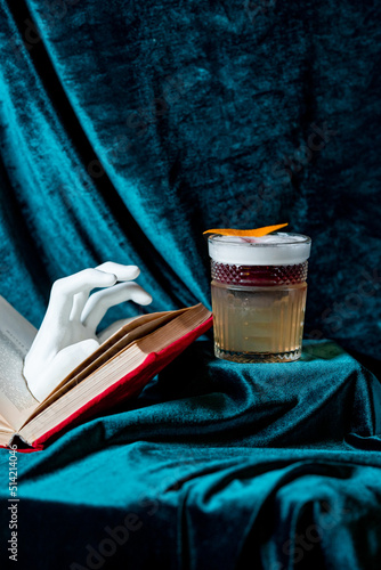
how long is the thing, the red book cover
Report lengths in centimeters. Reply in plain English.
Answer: Around 17.4 cm, longest side.
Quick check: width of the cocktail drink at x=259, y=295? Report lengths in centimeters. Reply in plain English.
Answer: 7.6 cm
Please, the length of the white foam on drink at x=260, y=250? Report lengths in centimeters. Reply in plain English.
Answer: 8.2 cm end to end.
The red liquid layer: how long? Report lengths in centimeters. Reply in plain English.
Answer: Best guess, 7.7 cm.
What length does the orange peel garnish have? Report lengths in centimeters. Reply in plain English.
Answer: I make the orange peel garnish about 7.3 cm.
